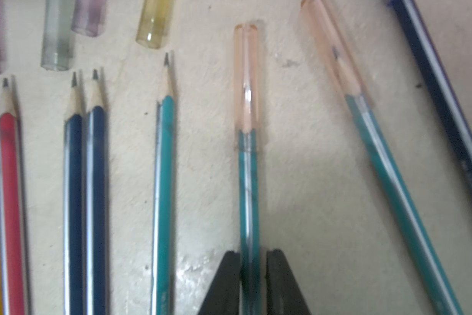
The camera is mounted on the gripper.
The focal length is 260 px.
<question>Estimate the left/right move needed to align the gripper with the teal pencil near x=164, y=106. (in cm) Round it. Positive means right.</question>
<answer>-4</answer>
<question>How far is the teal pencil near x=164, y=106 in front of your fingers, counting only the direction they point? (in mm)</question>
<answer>35</answer>
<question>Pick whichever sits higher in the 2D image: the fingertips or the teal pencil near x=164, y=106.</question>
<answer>the teal pencil near x=164, y=106</answer>
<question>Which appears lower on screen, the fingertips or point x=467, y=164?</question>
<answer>the fingertips</answer>
